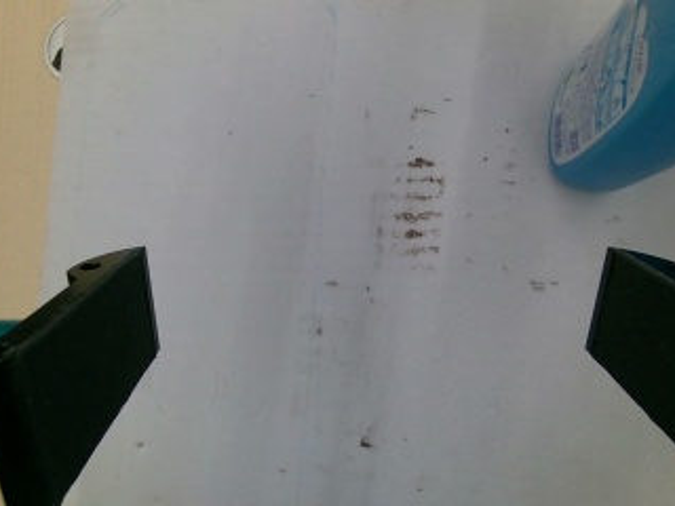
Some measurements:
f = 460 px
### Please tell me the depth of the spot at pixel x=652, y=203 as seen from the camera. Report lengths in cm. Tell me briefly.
Around 27.0cm.

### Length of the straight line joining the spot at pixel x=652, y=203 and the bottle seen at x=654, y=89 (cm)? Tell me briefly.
My estimate is 13.2cm.

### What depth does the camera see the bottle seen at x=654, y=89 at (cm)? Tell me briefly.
Roughly 16.3cm.

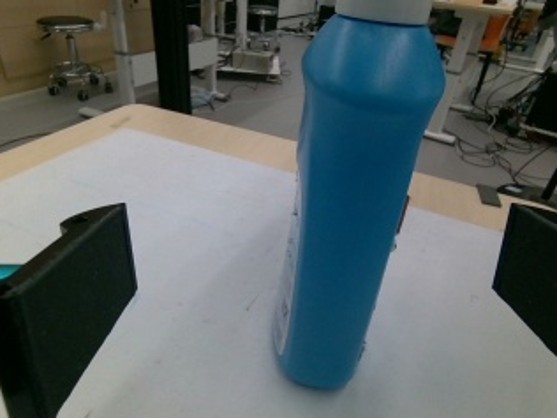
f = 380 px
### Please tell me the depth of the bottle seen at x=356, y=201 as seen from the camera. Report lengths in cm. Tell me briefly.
Around 13.8cm.

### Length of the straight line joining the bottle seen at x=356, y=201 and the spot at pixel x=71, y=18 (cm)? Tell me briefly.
My estimate is 266.7cm.

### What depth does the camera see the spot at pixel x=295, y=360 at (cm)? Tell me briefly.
Roughly 18.9cm.

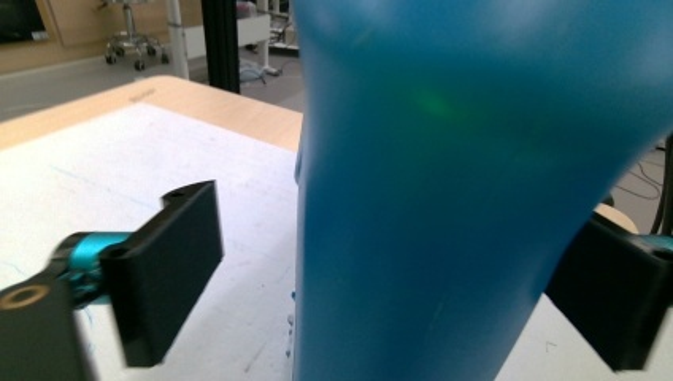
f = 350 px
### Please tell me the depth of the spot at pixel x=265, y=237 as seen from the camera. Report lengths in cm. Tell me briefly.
Around 22.4cm.

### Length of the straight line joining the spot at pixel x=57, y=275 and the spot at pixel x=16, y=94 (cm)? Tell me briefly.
My estimate is 236.3cm.

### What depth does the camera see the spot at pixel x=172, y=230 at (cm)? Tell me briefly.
Roughly 7.7cm.

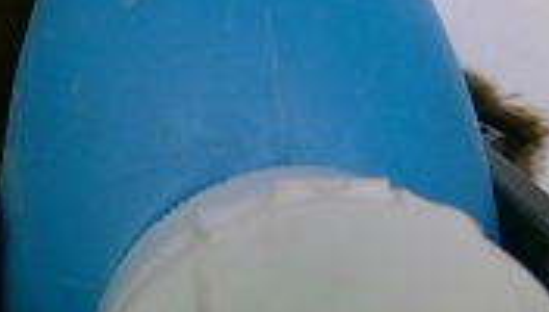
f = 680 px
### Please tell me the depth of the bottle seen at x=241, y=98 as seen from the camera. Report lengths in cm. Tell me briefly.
Around 8.5cm.

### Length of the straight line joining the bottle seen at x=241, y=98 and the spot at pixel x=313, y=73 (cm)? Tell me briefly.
My estimate is 1.0cm.

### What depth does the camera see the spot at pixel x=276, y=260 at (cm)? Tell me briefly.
Roughly 6.6cm.

